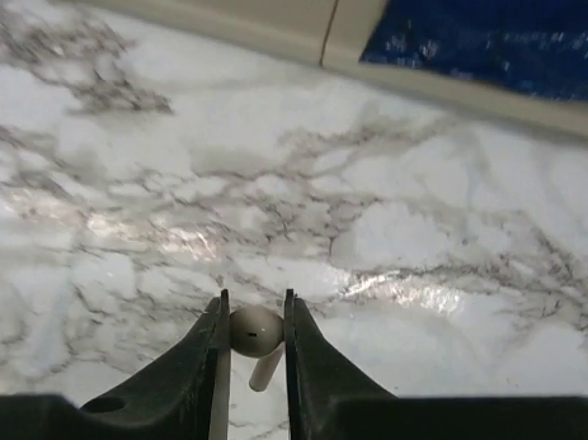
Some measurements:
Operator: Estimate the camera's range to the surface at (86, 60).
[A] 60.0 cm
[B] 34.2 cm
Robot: B
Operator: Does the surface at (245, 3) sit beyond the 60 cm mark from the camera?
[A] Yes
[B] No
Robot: B
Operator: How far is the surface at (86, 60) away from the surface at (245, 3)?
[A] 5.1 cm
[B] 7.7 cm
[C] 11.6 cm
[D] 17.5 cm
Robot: C
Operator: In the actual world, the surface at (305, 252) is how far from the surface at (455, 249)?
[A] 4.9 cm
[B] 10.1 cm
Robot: B
